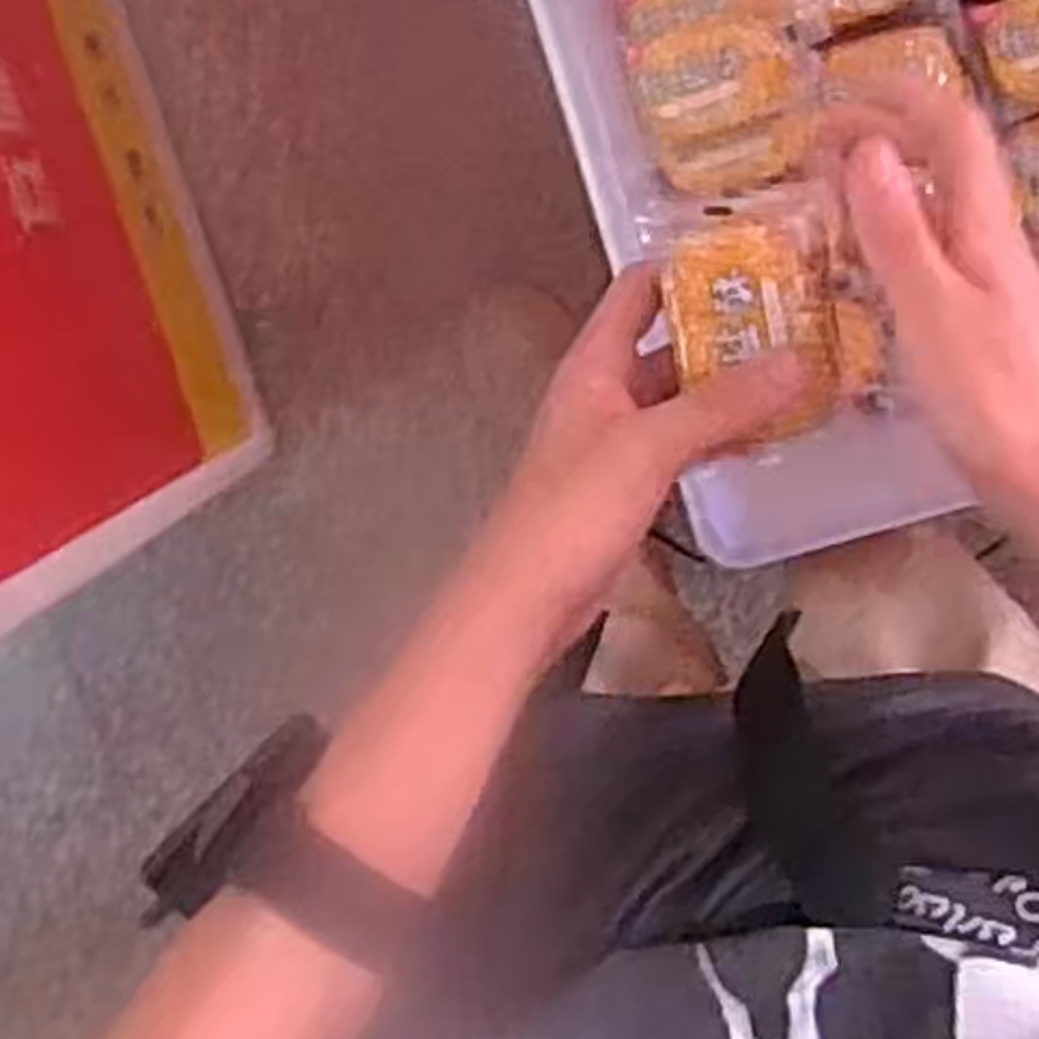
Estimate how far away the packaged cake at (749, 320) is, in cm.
48.4
